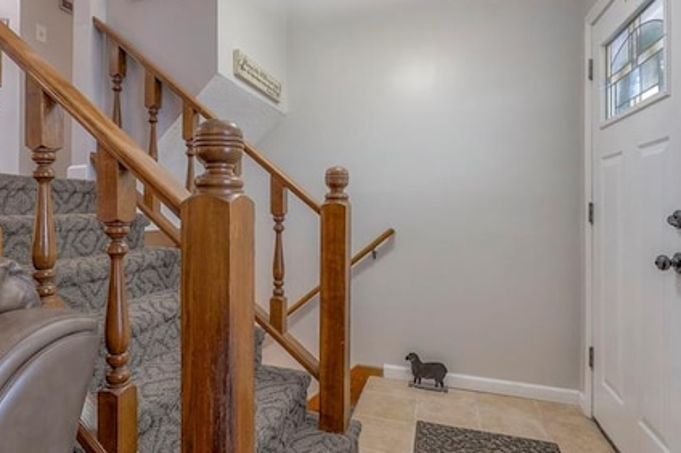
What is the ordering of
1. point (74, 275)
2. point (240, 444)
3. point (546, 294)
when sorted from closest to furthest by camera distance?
1. point (240, 444)
2. point (74, 275)
3. point (546, 294)

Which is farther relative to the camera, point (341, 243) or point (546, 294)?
point (546, 294)

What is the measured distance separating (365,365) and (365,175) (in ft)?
3.92

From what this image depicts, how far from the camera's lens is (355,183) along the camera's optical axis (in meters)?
2.85

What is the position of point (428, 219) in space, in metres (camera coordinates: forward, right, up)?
(2.76, 0.50, 0.05)

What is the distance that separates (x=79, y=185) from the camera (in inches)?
72.6

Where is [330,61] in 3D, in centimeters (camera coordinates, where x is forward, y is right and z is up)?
(284, -9, 107)

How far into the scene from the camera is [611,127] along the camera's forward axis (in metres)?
2.25

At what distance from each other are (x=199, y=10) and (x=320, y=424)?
76.1 inches

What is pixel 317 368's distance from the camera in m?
1.79

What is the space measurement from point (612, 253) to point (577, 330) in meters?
0.58

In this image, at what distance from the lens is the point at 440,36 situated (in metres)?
2.71

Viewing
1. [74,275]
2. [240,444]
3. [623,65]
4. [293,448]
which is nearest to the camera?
[240,444]

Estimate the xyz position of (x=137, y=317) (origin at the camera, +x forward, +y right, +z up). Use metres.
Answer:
(1.36, -0.67, -0.30)

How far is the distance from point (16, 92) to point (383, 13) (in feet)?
8.05

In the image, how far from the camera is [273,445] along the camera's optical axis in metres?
1.45

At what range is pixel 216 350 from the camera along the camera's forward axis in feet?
2.54

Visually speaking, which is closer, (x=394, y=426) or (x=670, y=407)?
(x=670, y=407)

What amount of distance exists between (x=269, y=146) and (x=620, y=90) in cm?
190

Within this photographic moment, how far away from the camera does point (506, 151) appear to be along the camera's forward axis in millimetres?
2660

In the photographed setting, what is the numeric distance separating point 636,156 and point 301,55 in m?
1.90

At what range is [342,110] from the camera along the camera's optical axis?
284 centimetres

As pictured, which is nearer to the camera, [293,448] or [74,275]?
[74,275]
